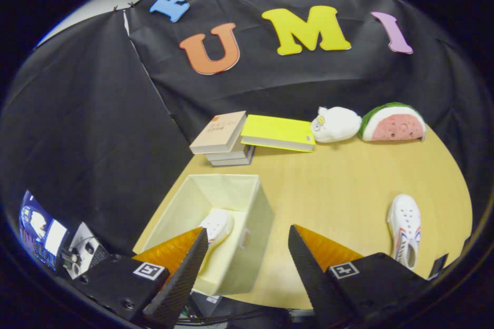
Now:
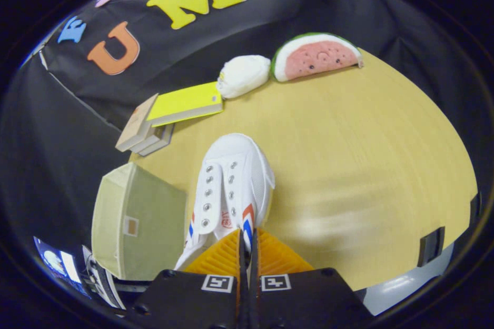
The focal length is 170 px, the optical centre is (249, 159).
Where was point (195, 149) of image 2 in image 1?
[283, 179]
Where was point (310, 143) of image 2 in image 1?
[385, 198]
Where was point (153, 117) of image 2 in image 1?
[246, 134]
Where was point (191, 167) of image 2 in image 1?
[280, 193]
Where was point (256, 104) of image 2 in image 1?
[344, 155]
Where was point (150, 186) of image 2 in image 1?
[259, 204]
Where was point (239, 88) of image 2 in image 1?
[336, 137]
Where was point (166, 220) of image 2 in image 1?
[257, 239]
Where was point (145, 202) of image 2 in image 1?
[253, 219]
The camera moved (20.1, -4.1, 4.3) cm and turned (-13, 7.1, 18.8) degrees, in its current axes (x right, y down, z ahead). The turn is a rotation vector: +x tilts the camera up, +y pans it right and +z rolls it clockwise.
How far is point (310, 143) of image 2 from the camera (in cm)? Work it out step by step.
Match in image 1: (385, 198)
Lens distortion: too large to triangulate
Estimated depth ~ 33.7 cm
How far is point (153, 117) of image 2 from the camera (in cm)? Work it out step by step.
Match in image 1: (246, 134)
Lens distortion: too large to triangulate
Estimated depth ~ 50.5 cm
